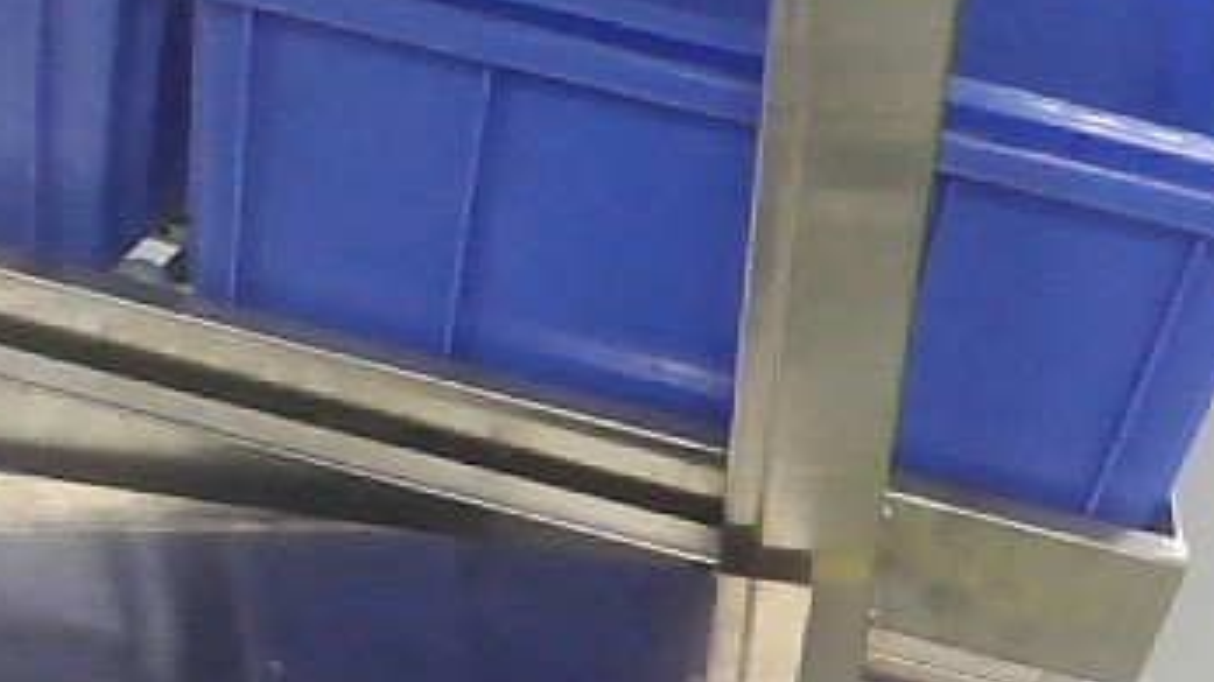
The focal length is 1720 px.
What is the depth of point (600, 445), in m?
0.744
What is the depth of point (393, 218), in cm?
74.1
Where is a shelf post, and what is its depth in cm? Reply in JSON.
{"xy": [855, 246], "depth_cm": 63.4}
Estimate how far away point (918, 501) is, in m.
0.733
